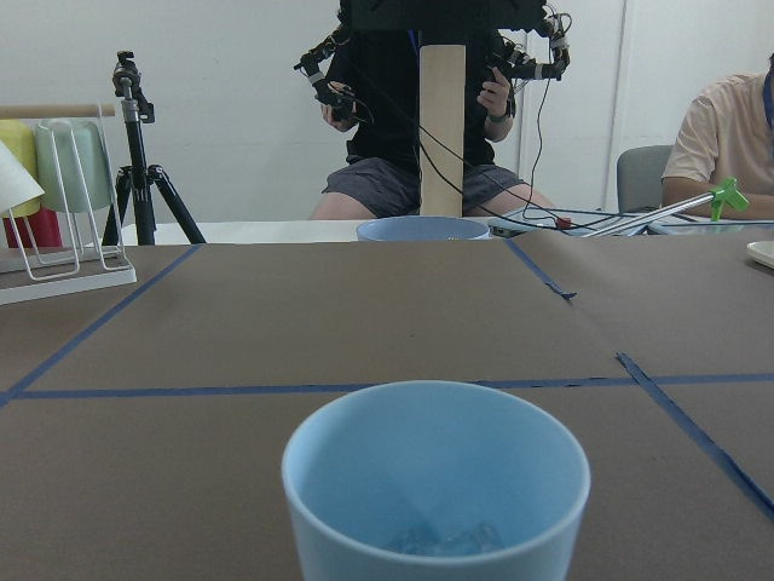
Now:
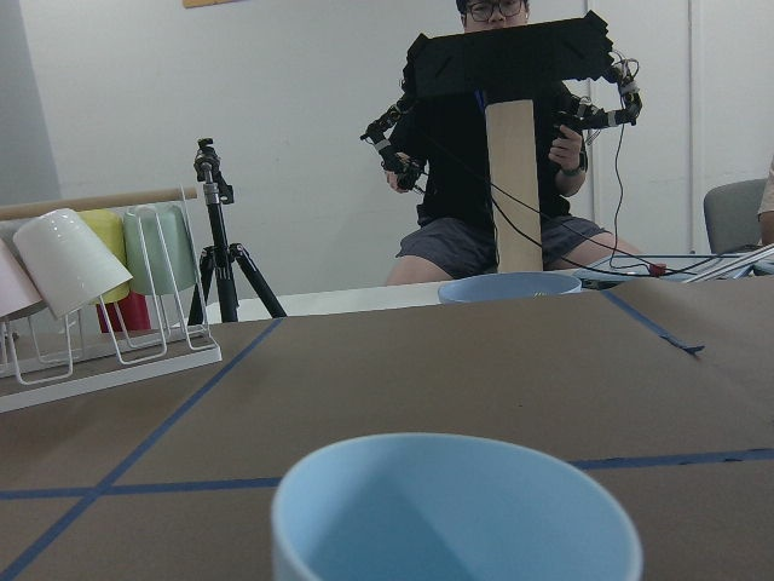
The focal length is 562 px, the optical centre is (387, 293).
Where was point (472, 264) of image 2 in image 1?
[396, 205]
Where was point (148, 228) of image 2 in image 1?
[61, 143]
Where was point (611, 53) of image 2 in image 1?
[544, 7]
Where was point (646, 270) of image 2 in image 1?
[553, 223]
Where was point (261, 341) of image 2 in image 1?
[178, 266]
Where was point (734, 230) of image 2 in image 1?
[641, 191]
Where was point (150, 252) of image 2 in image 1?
[63, 168]
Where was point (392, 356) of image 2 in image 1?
[304, 287]
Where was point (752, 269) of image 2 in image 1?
[646, 228]
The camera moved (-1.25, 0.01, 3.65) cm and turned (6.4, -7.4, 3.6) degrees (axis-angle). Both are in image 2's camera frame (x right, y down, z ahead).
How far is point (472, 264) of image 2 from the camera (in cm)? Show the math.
Match in image 1: (396, 205)
Lens distortion: small
Corrected for the turn = (396, 205) rotated by (-6.4, 7.4, -3.6) degrees = (465, 265)
Disparity in x = 465 − 472 = -7 px, too small to triangulate
Estimated depth ≈ 147.3 cm
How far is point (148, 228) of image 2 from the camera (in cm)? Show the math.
Match in image 1: (61, 143)
Lens distortion: small
Corrected for the turn = (61, 143) rotated by (-6.4, 7.4, -3.6) degrees = (151, 232)
Disparity in y = 232 − 228 = 4 px, too small to triangulate
Estimated depth ≈ 56.5 cm
